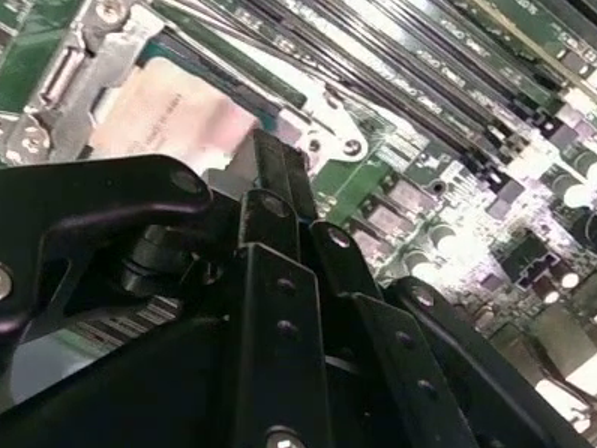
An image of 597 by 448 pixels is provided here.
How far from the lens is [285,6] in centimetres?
16.4

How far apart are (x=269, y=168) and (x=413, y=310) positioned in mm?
49

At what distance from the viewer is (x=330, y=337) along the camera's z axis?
107mm

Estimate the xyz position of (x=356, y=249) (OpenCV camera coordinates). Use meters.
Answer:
(0.012, 0.005, 0.129)

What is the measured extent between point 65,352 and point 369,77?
14.4 cm

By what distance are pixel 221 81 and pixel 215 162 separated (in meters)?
0.024

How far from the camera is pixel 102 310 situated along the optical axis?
103mm

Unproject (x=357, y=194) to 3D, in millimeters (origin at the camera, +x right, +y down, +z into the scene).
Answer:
(19, -10, 197)

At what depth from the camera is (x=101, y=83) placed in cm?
16.3

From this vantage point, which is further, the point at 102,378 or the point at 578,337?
the point at 578,337

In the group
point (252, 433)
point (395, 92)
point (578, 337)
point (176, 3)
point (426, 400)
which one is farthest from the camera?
point (578, 337)

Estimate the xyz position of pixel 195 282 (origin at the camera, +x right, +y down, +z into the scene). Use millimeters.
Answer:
(-20, 11, 113)

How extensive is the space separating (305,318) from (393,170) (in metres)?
0.114

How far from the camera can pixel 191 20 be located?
0.530 ft

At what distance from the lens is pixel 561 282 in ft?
0.684

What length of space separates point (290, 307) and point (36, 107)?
118 millimetres

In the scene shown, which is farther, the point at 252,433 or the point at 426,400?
the point at 426,400

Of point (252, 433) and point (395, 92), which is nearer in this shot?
point (252, 433)

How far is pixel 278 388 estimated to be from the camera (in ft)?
0.239

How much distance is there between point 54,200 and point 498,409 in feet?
0.262

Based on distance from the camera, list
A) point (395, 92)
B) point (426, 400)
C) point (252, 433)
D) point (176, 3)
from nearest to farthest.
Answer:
point (252, 433) → point (426, 400) → point (176, 3) → point (395, 92)

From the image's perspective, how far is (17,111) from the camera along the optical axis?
17.1 cm

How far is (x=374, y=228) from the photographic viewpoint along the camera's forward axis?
0.199 m
